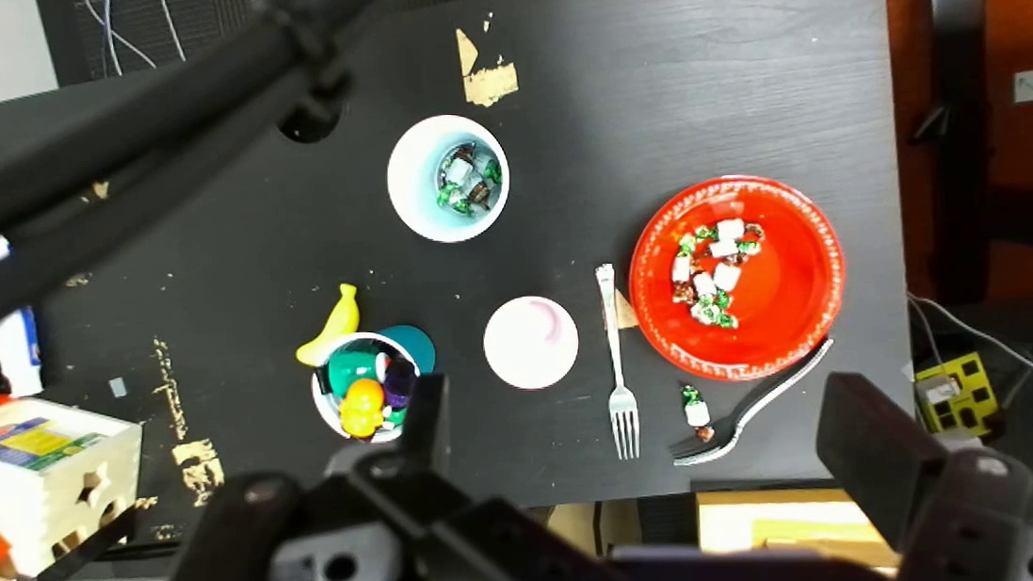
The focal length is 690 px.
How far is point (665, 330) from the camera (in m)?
0.62
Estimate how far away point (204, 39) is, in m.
1.42
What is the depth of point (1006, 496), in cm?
10.7
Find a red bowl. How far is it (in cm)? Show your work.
Location: (786, 292)
Edge pixels: (637, 318), (836, 238)
Apparent span = sqrt((836 - 637)^2 + (318 - 238)^2) = 214 px
True span: about 17.7 cm
Distance = focal length * true span / apparent span = 690 * 17.7 / 214 = 57.1 cm
